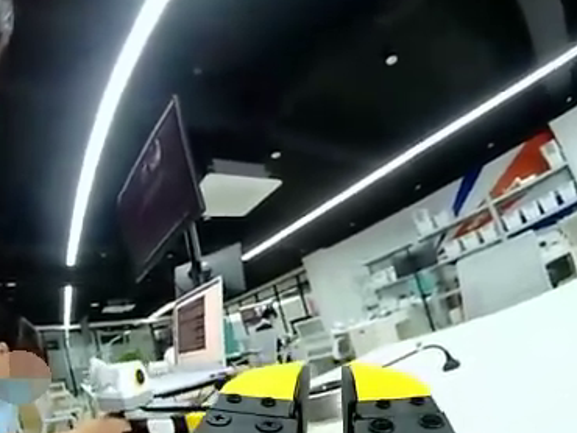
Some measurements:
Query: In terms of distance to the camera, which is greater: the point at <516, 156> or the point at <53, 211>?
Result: The point at <516, 156>.
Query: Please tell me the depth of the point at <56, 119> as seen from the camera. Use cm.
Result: 229 cm.
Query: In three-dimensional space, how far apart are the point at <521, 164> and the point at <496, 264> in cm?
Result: 403 cm.
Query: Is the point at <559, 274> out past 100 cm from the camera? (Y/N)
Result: Y.
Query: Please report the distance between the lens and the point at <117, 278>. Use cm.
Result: 493 cm.
